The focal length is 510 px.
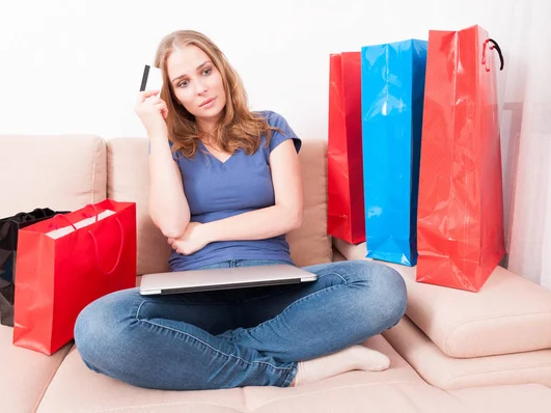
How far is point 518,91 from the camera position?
1366 millimetres

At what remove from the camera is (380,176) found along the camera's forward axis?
4.49ft

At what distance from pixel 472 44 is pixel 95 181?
1.09m

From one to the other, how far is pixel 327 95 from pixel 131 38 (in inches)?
27.8

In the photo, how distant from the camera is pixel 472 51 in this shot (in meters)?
1.11

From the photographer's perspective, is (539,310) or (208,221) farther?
(208,221)

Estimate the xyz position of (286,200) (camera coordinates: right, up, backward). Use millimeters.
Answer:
(31, 16, -1397)

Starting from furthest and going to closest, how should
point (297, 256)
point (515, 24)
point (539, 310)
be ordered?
point (297, 256), point (515, 24), point (539, 310)

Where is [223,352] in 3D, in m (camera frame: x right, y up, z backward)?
(-0.10, -0.29, -1.03)

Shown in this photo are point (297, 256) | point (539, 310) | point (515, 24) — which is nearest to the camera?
point (539, 310)

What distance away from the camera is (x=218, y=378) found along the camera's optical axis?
3.32 feet

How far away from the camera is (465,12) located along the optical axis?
5.36ft

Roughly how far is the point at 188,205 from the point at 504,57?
3.13 feet

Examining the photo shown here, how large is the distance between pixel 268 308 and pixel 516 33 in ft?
3.14

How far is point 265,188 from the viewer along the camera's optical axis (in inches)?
55.9

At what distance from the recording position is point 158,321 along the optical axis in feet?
3.32

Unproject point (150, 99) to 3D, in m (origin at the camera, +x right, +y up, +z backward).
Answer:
(-0.34, 0.29, -1.38)

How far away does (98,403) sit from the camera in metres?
0.93

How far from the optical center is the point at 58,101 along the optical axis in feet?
5.67

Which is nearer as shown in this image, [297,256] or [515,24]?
[515,24]

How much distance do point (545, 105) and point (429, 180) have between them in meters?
0.34

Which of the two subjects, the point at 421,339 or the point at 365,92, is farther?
the point at 365,92

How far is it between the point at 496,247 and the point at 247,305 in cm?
67
